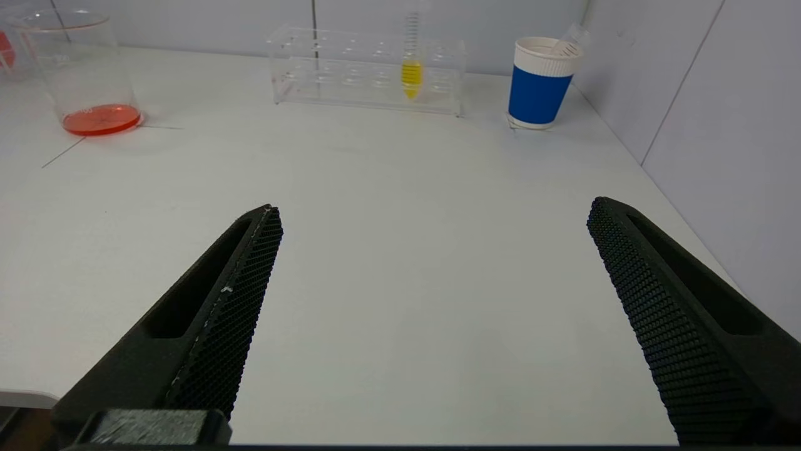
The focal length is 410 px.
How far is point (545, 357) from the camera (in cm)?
24.7
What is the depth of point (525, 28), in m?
0.62
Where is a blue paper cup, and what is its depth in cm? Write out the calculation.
Pixel: (543, 72)
Edge pixels: (540, 129), (550, 38)
Apparent size = sqrt((550 - 540)^2 + (129 - 38)^2) = 92 px
Real size ≈ 11.1 cm
Distance from the camera = focal length * real size / apparent size = 410 * 11.1 / 92 = 49.5 cm
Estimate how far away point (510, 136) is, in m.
0.48
